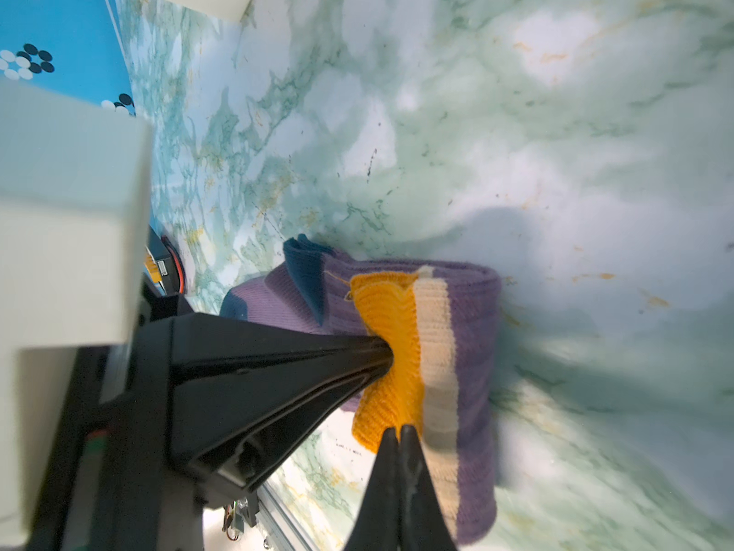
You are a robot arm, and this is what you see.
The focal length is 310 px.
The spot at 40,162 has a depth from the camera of 45 mm.
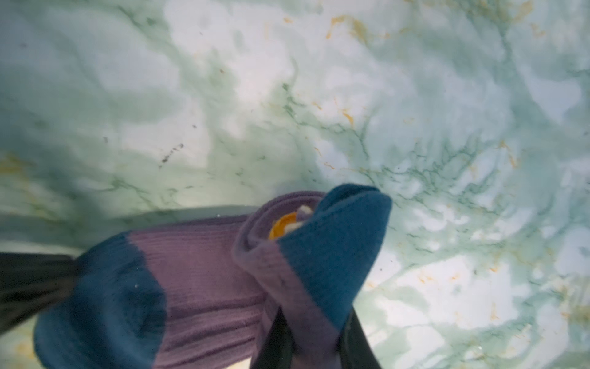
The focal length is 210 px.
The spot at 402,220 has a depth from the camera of 135 mm.
